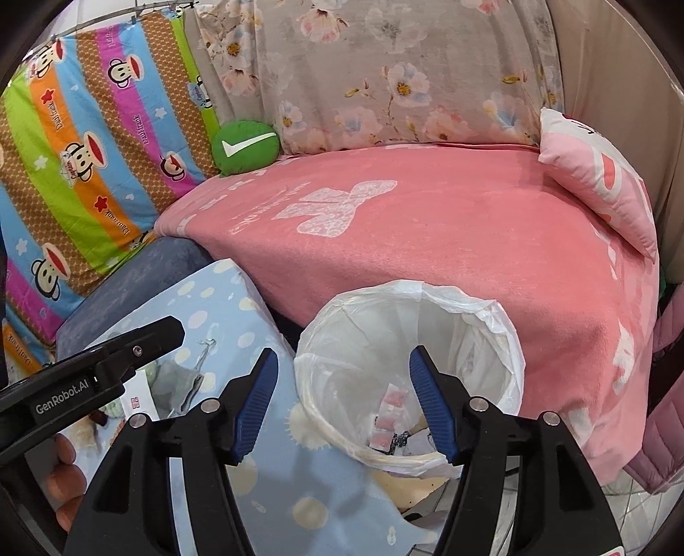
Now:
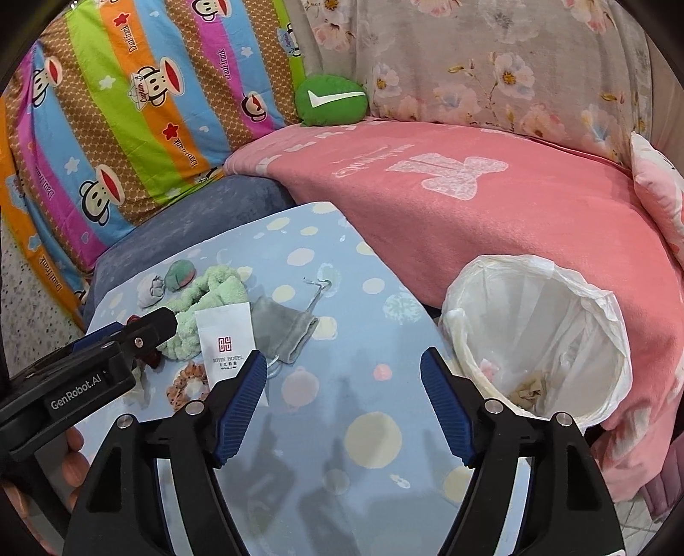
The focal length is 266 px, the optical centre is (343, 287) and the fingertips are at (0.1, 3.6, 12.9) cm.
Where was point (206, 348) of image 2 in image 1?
[125, 406]
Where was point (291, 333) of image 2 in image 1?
[183, 389]
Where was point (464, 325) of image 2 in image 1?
[317, 367]
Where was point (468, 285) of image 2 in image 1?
[323, 327]
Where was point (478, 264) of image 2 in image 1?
[334, 304]
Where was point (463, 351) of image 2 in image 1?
[304, 395]
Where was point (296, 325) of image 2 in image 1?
[186, 382]
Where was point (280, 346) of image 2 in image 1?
[175, 400]
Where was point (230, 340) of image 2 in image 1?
[137, 399]
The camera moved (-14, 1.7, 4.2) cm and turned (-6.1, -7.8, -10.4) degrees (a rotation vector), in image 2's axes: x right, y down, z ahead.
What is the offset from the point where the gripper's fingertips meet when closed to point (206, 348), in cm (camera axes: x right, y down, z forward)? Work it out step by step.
Same point in image 1: (125, 406)
Lens distortion: too large to triangulate
Estimated depth: about 25.7 cm
Right of the camera: about -15.0 cm
Down from the camera: about 6.6 cm
From the fingertips = (right, down, depth) - fingertips = (-15.0, 6.6, 25.7) - (0.1, 3.6, 12.9) = (-15.1, 3.0, 12.8) cm
Would the fingertips close on that exact spot? no
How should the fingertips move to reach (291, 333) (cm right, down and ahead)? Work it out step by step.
Same point in image 1: (183, 389)
Lens distortion: too large to triangulate
Estimated depth: about 29.8 cm
Right of the camera: about -6.0 cm
Down from the camera: about 5.3 cm
From the fingertips = (right, down, depth) - fingertips = (-6.0, 5.3, 29.8) - (0.1, 3.6, 12.9) = (-6.1, 1.7, 16.9) cm
Would the fingertips close on that exact spot? no
